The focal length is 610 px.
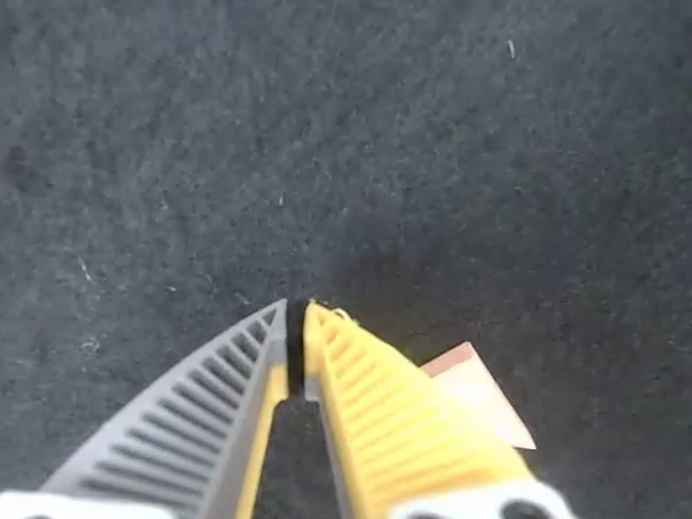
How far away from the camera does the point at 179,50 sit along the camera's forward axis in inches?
4.61

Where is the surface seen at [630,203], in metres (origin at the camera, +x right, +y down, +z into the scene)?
(0.064, -0.013, 0.140)

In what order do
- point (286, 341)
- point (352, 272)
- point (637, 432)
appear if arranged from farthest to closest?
1. point (637, 432)
2. point (352, 272)
3. point (286, 341)

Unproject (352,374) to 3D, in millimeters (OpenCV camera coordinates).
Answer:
(1, 20, 106)

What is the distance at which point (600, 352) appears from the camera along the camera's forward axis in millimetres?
156

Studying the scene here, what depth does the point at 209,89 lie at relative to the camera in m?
0.12

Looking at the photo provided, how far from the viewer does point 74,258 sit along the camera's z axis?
132mm

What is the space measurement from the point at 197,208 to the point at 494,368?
0.270 ft

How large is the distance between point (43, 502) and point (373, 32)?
0.10m

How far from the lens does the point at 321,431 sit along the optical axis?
156 mm

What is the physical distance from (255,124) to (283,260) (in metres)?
0.03

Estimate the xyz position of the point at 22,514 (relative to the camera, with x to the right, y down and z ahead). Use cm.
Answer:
(-3.8, 3.0, 7.2)

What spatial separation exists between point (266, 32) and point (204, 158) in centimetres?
2.9

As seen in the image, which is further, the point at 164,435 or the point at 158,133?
the point at 158,133

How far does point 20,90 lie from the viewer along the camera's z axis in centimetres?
11.7

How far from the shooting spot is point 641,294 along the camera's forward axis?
0.491 feet

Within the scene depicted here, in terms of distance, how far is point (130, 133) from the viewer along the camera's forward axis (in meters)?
0.12

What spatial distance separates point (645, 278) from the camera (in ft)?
0.48

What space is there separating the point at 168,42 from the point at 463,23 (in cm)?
5.8

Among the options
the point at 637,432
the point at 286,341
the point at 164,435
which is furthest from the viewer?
the point at 637,432

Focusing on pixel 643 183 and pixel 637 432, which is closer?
pixel 643 183

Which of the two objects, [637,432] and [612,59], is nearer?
[612,59]

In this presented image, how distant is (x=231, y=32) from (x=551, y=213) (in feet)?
0.26
